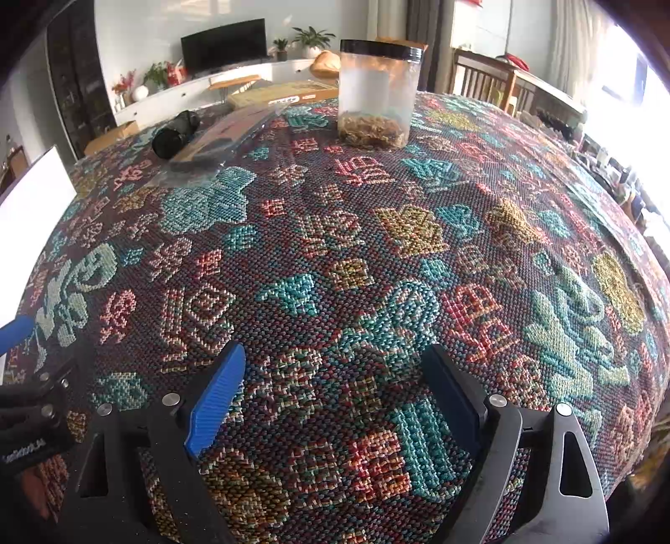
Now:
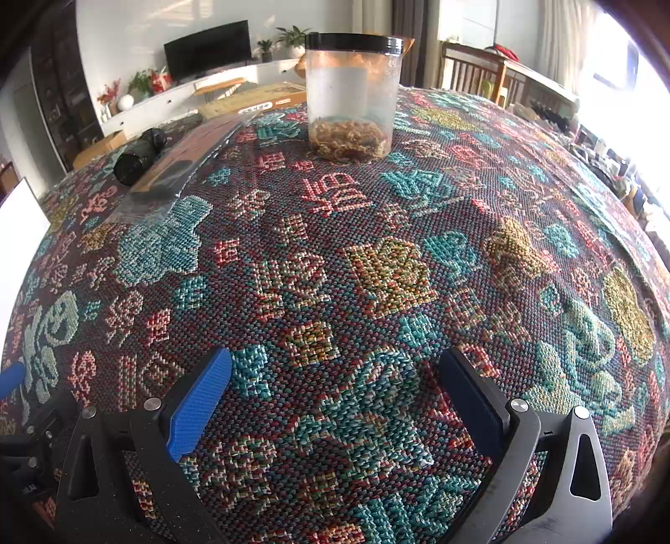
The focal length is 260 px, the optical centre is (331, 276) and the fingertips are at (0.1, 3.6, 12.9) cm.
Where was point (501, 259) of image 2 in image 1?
[500, 227]
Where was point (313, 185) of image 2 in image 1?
[344, 164]
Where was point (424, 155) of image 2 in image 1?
[436, 148]
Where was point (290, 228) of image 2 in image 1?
[328, 193]
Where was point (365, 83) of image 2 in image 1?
[387, 85]
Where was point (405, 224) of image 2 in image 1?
[421, 196]
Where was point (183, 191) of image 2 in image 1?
[226, 163]
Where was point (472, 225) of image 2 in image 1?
[476, 202]
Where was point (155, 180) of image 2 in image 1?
[197, 152]
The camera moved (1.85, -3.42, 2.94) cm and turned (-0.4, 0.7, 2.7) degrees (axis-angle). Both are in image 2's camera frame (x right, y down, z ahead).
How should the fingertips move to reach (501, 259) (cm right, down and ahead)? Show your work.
Same point in image 1: (500, 227)
Lens distortion: too large to triangulate
Depth ≈ 14.0 cm
Right of the camera ≈ 11.0 cm
Down from the camera ≈ -1.1 cm
Offset = (right, down, depth) - fingertips = (11.0, -1.1, 14.0) - (0.1, 3.6, 12.9) = (10.9, -4.7, 1.1) cm
Between the fingers? no
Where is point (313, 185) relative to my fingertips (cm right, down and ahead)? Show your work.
Same point in image 1: (344, 164)
Lens distortion: too large to triangulate
Depth ≈ 19.4 cm
Right of the camera ≈ -1.4 cm
Down from the camera ≈ -7.2 cm
Offset = (right, down, depth) - fingertips = (-1.4, -7.2, 19.4) - (0.1, 3.6, 12.9) = (-1.5, -10.8, 6.5) cm
Between the fingers? no
